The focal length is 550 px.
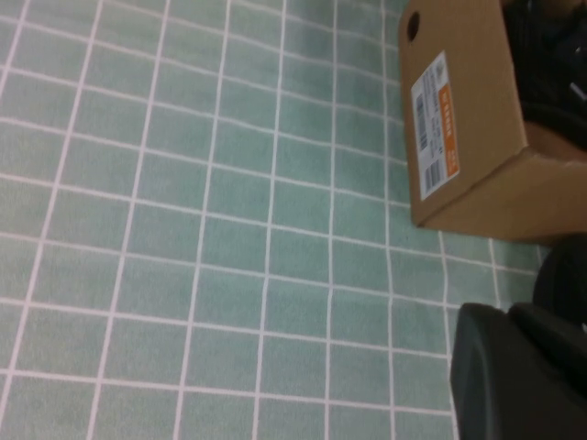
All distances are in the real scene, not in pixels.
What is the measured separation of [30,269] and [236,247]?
123mm

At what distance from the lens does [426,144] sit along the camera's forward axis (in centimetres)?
41.5

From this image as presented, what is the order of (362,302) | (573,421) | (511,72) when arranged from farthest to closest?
(362,302) → (511,72) → (573,421)

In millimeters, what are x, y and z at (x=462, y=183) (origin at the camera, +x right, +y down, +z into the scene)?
(113, -29, 366)

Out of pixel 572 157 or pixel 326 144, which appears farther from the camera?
pixel 572 157

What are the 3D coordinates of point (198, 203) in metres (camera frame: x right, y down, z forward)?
(-0.062, -0.016, 0.372)

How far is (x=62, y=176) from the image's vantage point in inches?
13.77

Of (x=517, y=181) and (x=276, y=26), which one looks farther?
(x=276, y=26)

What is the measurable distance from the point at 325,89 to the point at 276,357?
218 millimetres

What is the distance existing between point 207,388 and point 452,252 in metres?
0.211

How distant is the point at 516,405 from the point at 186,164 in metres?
0.329

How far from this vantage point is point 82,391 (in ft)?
1.011

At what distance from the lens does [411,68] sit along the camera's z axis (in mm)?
453

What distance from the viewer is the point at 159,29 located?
0.414 meters

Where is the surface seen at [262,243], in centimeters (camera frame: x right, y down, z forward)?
(-1.9, 1.1, 37.6)

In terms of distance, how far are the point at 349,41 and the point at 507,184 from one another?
0.650ft

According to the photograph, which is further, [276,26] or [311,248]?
[276,26]

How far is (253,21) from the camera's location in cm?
44.6

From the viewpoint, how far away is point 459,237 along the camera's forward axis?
43.1 centimetres

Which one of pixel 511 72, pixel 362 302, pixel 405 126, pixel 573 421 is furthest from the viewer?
pixel 405 126

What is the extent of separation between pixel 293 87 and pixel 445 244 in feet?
0.554

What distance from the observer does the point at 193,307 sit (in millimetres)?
345

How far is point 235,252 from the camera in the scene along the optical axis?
367mm
